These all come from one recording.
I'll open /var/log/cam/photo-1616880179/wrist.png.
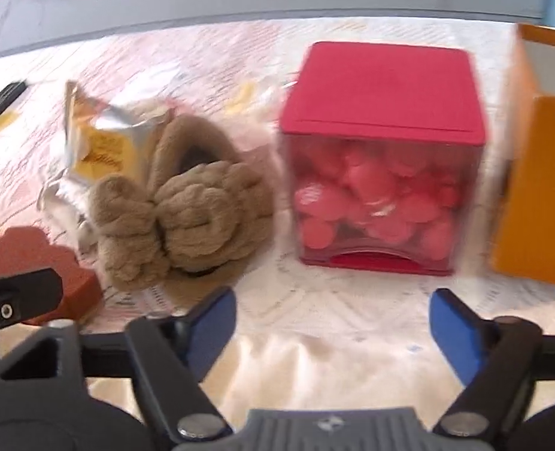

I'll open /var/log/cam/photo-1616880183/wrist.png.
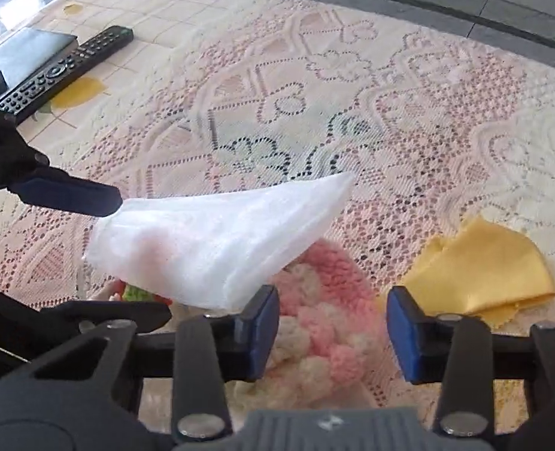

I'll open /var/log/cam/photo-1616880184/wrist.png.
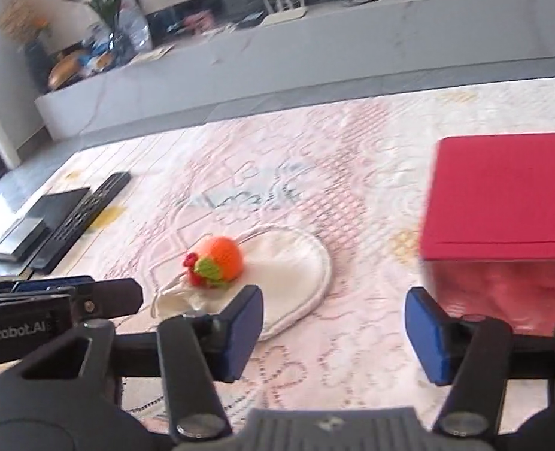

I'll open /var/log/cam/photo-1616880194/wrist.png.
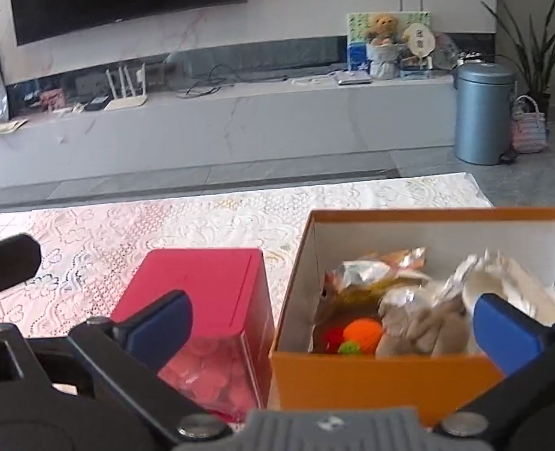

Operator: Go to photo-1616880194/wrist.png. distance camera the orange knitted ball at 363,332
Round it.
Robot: about 14in
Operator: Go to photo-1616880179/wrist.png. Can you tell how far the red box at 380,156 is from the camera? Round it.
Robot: about 10in
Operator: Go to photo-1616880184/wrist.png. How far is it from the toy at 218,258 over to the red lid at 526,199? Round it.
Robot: about 10in
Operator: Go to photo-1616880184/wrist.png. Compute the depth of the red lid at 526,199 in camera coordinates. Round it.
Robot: about 8in
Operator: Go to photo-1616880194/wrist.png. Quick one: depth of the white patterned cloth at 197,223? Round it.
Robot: about 28in
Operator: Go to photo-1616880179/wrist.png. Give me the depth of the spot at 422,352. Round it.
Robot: about 8in
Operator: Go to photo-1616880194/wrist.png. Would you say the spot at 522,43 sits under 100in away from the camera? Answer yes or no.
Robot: yes
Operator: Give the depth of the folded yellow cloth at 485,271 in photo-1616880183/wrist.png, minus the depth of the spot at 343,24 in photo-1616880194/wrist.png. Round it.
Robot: -64in
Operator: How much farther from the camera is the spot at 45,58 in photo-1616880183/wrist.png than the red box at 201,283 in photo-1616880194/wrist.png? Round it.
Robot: 2in
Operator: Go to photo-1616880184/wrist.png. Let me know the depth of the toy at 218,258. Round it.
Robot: about 16in
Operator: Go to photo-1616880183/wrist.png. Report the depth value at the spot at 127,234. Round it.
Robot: about 9in
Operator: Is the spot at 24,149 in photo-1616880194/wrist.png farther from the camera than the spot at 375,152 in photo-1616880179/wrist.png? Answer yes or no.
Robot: yes
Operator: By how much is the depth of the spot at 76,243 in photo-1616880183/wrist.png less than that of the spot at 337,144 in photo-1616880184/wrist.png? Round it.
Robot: 11in
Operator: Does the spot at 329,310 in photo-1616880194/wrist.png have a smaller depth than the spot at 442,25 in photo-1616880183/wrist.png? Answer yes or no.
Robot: yes
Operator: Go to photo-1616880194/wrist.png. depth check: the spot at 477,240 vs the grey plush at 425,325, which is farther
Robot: the spot at 477,240
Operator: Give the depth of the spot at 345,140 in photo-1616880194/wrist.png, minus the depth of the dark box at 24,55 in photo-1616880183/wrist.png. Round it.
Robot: 56in
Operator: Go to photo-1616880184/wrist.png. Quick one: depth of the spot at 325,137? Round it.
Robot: about 23in
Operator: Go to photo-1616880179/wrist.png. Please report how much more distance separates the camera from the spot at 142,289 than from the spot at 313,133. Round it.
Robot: about 2in
